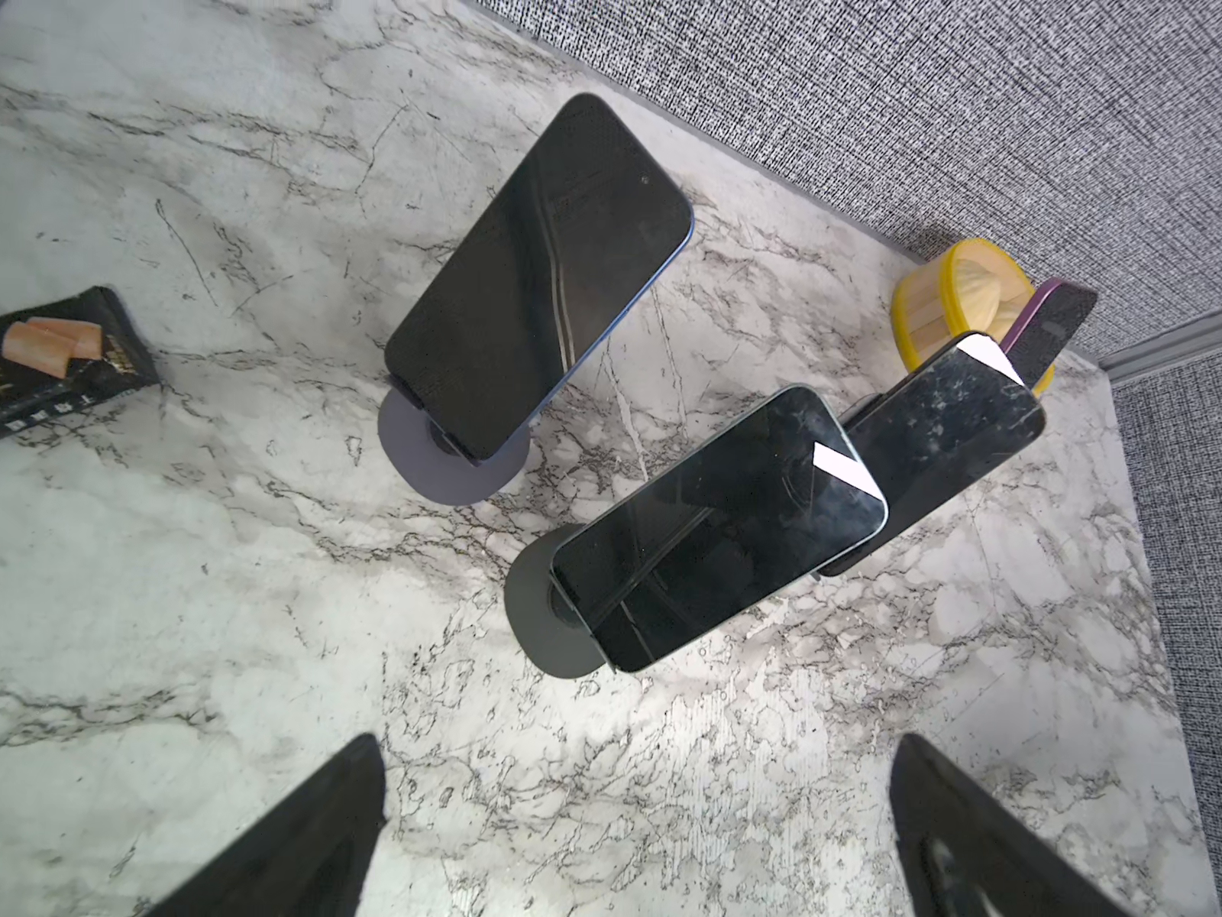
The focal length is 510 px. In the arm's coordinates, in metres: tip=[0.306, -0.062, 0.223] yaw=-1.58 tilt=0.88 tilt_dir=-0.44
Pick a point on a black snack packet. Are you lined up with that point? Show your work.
Black snack packet: at (25, 367)
Going straight down, the gripper lands at: (452, 684)
Error right in the image ≈ -0.186 m
Error up in the image ≈ 0.123 m
Image right, in the arm's axes = (cos(yaw), sin(yaw)) = (cos(-1.58), sin(-1.58)) = (-0.009, -1.000)
Image up, in the arm's axes = (-sin(yaw), cos(yaw)) = (1.000, -0.009)
Move = error right × image right + error up × image up = -0.186 × (-0.009, -1.000) + 0.123 × (1.000, -0.009) = (0.125, 0.185) m
Goal = tip + move = (0.306, -0.062) + (0.125, 0.185) = (0.431, 0.123) m
Distance to move = √(0.125² + 0.185²) = 0.223 m
Lined up (within 0.02 m)? 0.223 ≥ 0.02, so no
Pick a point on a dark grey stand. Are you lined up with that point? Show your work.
Dark grey stand: at (554, 638)
Going straight down, the gripper lands at: (452, 684)
Error right in the image ≈ 0.055 m
Error up in the image ≈ 0.022 m
Image right, in the arm's axes = (cos(yaw), sin(yaw)) = (cos(-1.58), sin(-1.58)) = (-0.009, -1.000)
Image up, in the arm's axes = (-sin(yaw), cos(yaw)) = (1.000, -0.009)
Move = error right × image right + error up × image up = 0.055 × (-0.009, -1.000) + 0.022 × (1.000, -0.009) = (0.022, -0.055) m
Goal = tip + move = (0.306, -0.062) + (0.022, -0.055) = (0.328, -0.117) m
Distance to move = √(0.022² + (-0.055)²) = 0.059 m
Lined up (within 0.02 m)? 0.059 ≥ 0.02, so no
